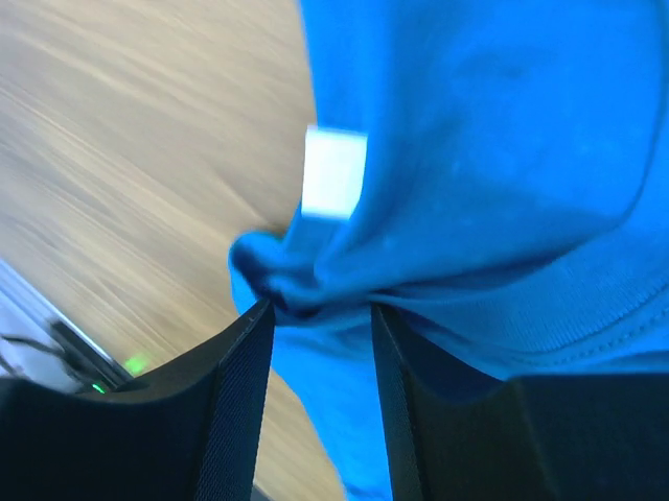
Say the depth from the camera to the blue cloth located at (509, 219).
approx. 10.7 centimetres
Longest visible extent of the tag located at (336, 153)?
approx. 2.7 centimetres
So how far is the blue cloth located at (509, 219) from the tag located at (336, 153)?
approx. 5.2 centimetres
